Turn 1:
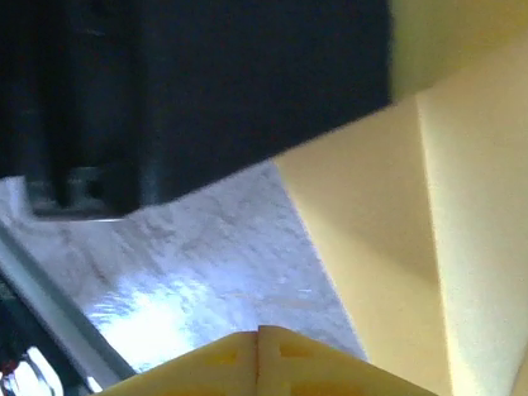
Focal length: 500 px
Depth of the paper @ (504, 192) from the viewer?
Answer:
Around 94 millimetres.
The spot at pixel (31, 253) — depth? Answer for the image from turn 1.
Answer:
Roughly 283 millimetres.
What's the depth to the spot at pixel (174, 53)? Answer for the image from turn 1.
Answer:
About 58 millimetres.
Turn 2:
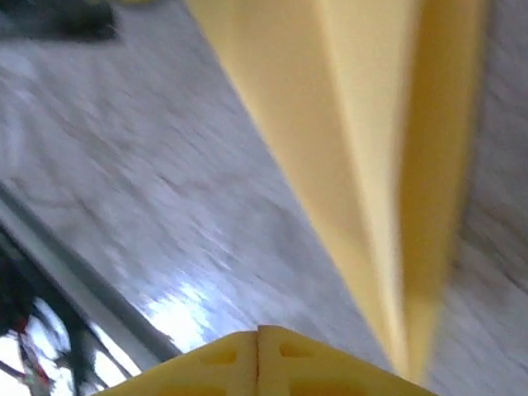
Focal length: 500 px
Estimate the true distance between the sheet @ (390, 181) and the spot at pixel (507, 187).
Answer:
~23 millimetres
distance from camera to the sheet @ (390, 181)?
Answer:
The camera is 106 millimetres from the sheet @ (390, 181).
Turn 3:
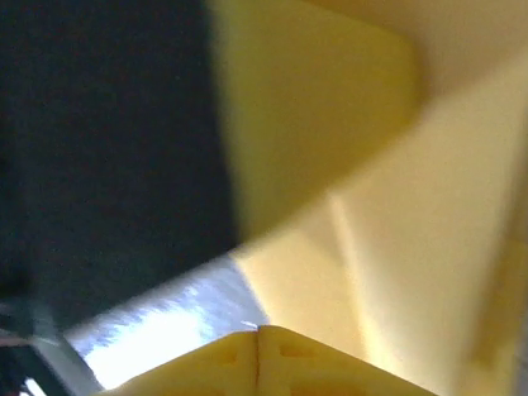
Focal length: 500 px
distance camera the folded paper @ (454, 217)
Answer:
The camera is 91 millimetres from the folded paper @ (454, 217).
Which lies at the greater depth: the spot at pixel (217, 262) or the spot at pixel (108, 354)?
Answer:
That's the spot at pixel (108, 354).
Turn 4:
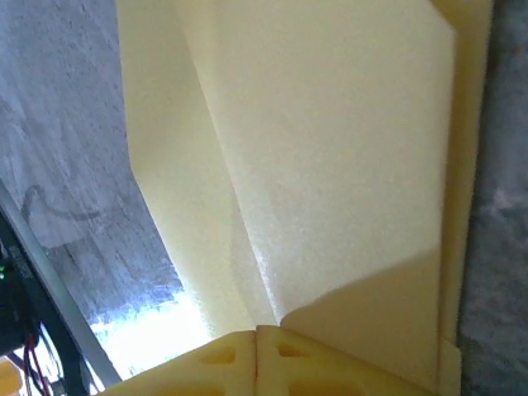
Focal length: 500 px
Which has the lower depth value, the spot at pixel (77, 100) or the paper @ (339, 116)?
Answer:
The paper @ (339, 116) is nearer the lens.
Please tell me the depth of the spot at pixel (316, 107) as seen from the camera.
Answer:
69 millimetres or so.
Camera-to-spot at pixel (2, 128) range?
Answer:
290 millimetres, roughly.
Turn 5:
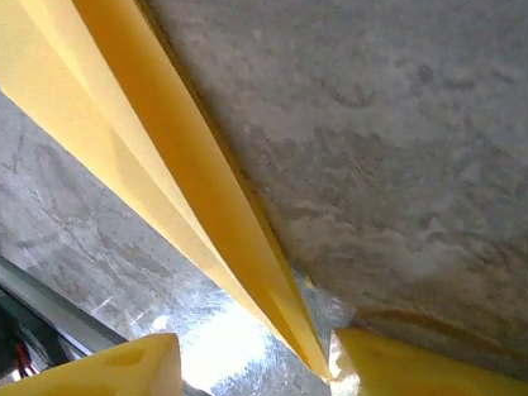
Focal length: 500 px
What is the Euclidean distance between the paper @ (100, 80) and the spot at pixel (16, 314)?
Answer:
299 millimetres
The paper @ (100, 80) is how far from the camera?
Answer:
95 millimetres, roughly.
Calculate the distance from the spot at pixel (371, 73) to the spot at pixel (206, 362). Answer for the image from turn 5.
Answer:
That's roughly 115 millimetres.
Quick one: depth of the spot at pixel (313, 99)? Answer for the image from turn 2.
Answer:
Around 117 millimetres.
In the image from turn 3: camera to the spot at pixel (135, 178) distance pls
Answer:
Somewhere near 63 millimetres.
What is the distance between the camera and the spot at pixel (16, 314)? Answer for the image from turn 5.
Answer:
Roughly 339 millimetres.
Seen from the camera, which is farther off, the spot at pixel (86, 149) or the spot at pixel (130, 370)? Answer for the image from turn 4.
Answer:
The more distant is the spot at pixel (130, 370).
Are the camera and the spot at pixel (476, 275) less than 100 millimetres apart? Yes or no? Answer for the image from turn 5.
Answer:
yes
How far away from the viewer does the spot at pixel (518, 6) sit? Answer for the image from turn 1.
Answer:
70 millimetres from the camera.
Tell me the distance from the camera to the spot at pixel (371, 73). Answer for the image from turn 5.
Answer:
Close to 61 millimetres.
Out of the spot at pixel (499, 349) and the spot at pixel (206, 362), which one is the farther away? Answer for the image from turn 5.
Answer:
The spot at pixel (206, 362) is the more distant one.
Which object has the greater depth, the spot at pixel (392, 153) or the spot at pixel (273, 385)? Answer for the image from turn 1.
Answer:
The spot at pixel (392, 153), by depth.
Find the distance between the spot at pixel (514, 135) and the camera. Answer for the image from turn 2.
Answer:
Its depth is about 88 millimetres.
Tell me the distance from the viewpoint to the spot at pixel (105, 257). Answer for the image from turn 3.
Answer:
Somewhere near 67 millimetres.
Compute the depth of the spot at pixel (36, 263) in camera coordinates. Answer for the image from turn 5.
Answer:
Close to 247 millimetres.
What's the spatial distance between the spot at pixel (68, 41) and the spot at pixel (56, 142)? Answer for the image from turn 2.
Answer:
Roughly 128 millimetres.
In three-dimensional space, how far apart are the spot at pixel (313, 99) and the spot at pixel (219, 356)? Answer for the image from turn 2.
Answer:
approx 63 millimetres
